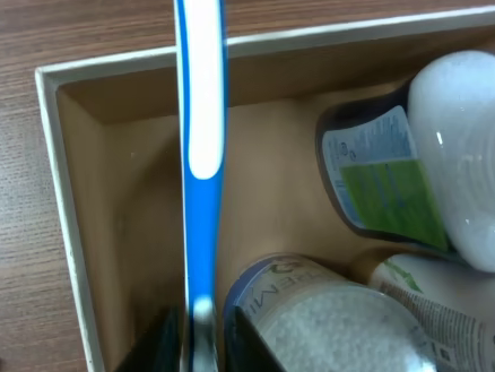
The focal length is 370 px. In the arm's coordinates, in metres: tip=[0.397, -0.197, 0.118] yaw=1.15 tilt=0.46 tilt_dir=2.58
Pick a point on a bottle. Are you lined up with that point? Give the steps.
Bottle: pixel (443, 164)
Going straight down, the gripper lands at: (200, 324)
Gap right in the picture ≈ 0.084 m
Gap up in the picture ≈ 0.044 m
Picture right, in the arm's axes = (cos(yaw), sin(yaw)) = (cos(1.15), sin(1.15)) = (0.408, 0.913)
Picture up, in the arm's axes = (-sin(yaw), cos(yaw)) = (-0.913, 0.408)
Move = gap right * picture right + gap up * picture up = 0.084 * (0.408, 0.913) + 0.044 * (-0.913, 0.408) = (-0.006, 0.095) m
Goal = tip + move = (0.397, -0.197) + (-0.006, 0.095) = (0.391, -0.102) m
Distance to move = sqrt((-0.006)^2 + 0.095^2) = 0.095 m
Lined up (within 0.02 m)? 0.095 >= 0.02, so no
